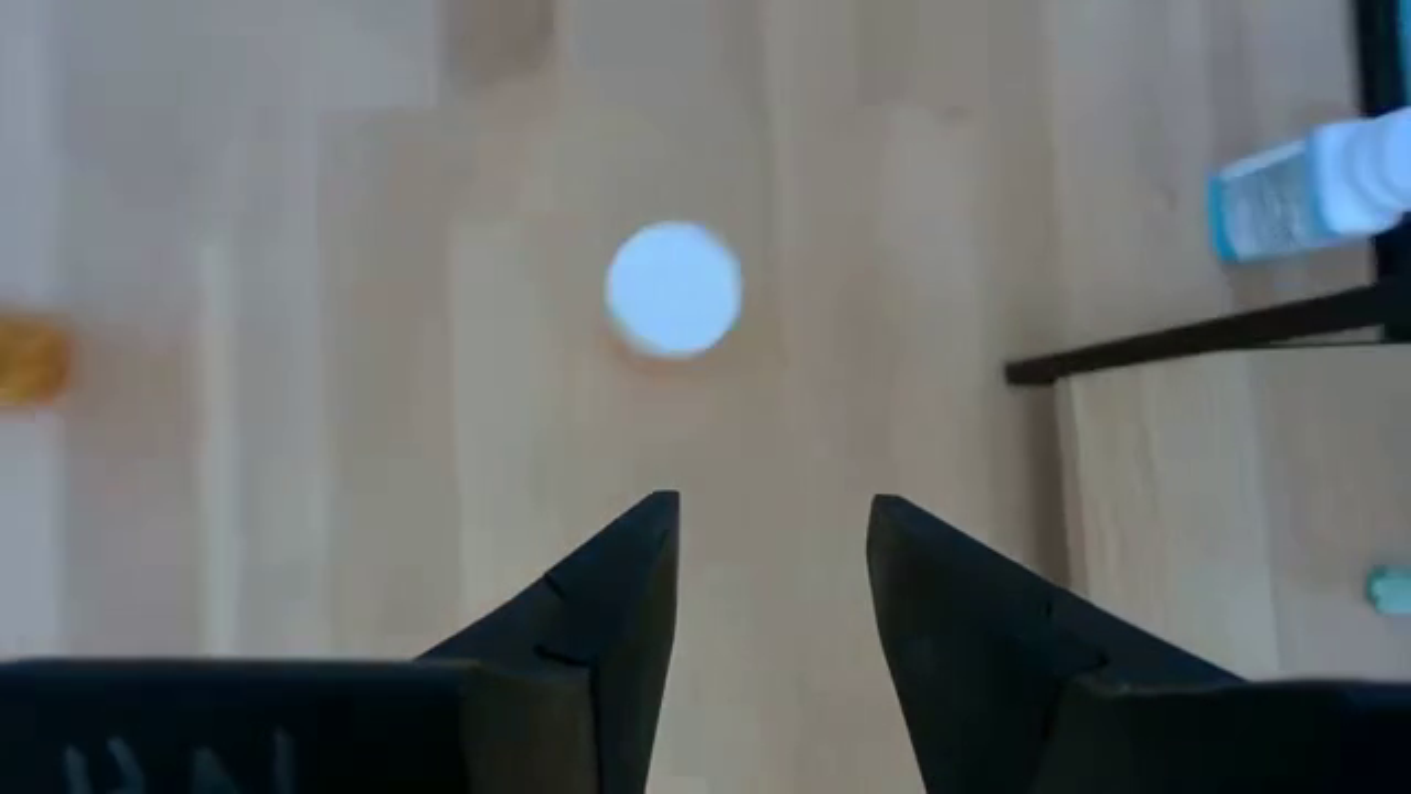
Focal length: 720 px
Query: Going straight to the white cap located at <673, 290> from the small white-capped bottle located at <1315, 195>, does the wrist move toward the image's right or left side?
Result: left
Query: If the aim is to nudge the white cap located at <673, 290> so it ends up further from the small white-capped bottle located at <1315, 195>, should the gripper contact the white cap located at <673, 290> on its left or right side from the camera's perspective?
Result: right
